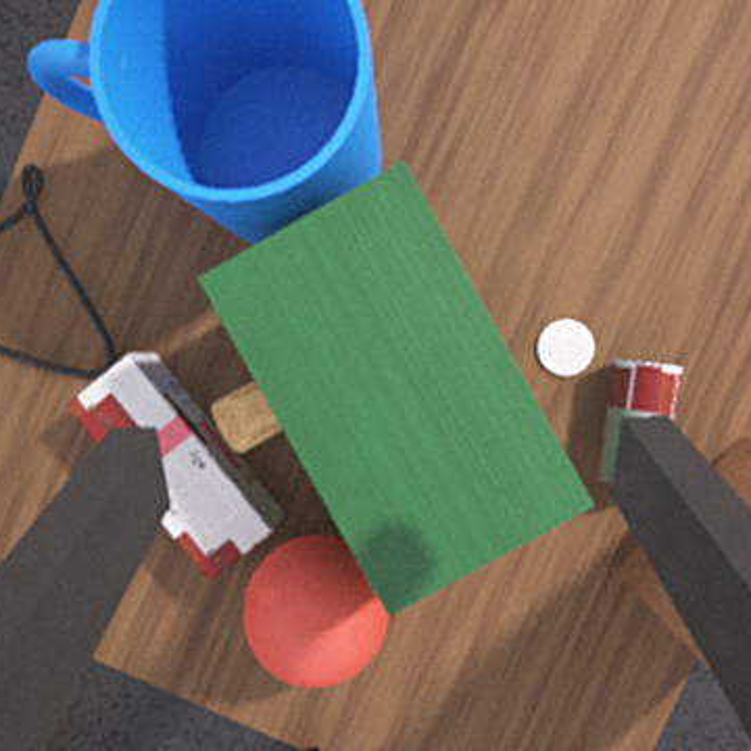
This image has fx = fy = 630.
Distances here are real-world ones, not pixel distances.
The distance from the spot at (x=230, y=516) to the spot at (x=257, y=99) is 6.8 in.
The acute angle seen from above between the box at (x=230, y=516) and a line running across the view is 51 deg.
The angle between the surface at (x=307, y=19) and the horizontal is 90 deg.
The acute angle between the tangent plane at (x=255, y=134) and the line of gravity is 90 deg.
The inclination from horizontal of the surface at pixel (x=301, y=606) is 25 deg.
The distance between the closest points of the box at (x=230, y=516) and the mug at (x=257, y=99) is 2.5 in.
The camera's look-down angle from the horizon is 87 deg.
